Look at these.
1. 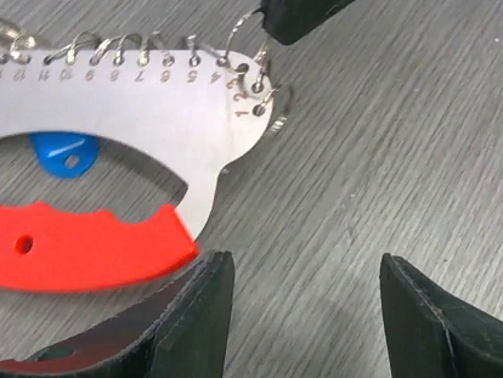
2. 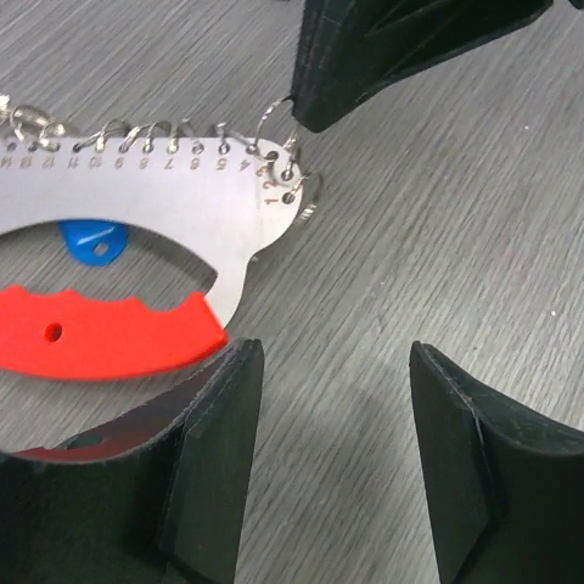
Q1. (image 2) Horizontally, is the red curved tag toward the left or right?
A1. Left

